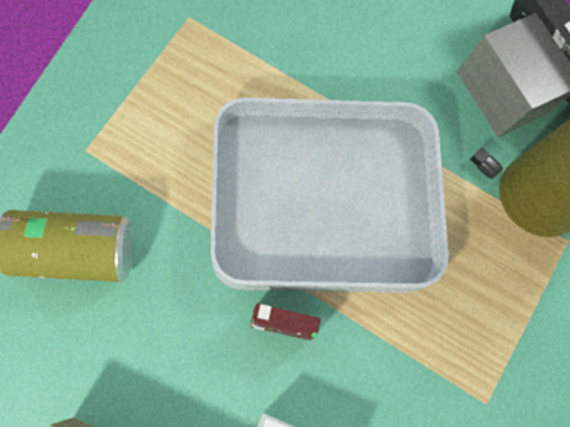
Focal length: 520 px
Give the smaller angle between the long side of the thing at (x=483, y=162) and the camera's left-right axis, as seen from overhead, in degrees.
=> roughly 44°
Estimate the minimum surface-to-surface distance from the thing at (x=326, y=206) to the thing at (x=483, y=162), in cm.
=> roughly 5 cm
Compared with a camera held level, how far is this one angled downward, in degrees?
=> roughly 72°
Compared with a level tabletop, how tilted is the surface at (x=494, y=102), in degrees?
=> roughly 90°
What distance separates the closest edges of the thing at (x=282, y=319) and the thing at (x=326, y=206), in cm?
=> roughly 2 cm
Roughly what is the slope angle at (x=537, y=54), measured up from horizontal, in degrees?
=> roughly 0°
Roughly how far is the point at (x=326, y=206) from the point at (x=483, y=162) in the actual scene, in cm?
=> roughly 18 cm
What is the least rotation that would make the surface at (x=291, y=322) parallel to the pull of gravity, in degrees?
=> roughly 90°
